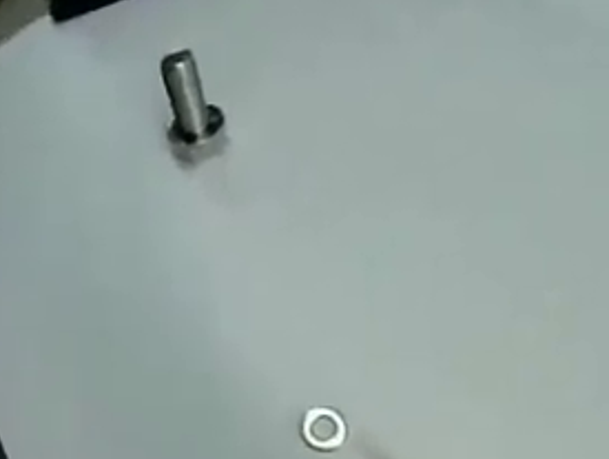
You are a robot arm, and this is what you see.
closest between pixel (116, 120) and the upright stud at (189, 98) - The upright stud at (189, 98).
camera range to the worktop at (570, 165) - 261mm.
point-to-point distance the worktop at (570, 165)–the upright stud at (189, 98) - 233mm.
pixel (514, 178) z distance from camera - 256mm.
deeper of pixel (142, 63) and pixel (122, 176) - Pixel (142, 63).
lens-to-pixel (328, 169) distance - 269mm.
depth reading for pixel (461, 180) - 257mm.
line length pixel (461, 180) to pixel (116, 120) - 241mm.
